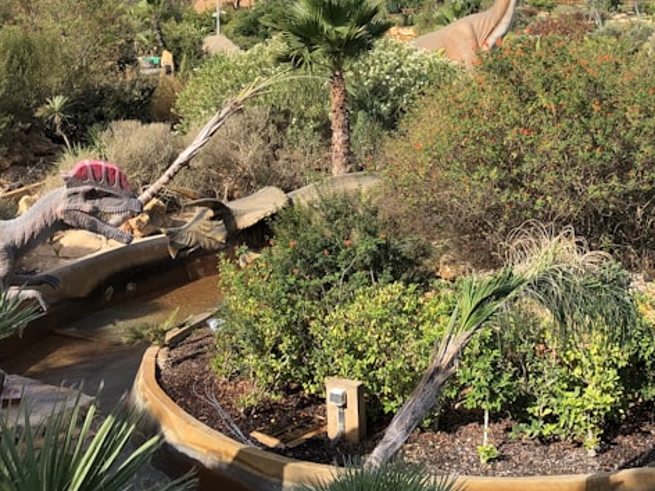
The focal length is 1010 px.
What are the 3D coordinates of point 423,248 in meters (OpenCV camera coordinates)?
(0.92, 0.03, 9.60)

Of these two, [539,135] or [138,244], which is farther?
[138,244]

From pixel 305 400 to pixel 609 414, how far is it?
2.68 metres

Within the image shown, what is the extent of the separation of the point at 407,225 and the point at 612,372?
9.53ft

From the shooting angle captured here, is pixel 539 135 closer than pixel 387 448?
No

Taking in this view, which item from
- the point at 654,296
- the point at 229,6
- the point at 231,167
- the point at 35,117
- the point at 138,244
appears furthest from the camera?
the point at 229,6

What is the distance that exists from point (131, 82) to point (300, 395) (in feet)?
41.2

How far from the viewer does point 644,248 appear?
9875 millimetres

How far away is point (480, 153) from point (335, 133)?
5.46 metres

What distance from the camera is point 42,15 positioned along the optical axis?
20.8m

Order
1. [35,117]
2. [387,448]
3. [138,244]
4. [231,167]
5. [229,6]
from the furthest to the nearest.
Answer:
1. [229,6]
2. [35,117]
3. [231,167]
4. [138,244]
5. [387,448]

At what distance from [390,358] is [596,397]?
1.63 m

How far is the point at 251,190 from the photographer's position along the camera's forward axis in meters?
15.7

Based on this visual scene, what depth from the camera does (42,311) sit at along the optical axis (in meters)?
7.41

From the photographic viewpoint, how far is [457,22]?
16780 millimetres

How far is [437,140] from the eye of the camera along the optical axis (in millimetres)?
9461

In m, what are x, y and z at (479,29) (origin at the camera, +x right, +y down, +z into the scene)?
(2.42, -3.45, 15.76)

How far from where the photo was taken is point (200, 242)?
10.1 metres

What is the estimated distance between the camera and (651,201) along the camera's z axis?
380 inches

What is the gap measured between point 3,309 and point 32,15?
1665cm

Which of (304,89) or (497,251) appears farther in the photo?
(304,89)

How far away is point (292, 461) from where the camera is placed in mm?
7338

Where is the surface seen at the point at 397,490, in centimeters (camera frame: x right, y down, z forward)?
(35, 120, 504)
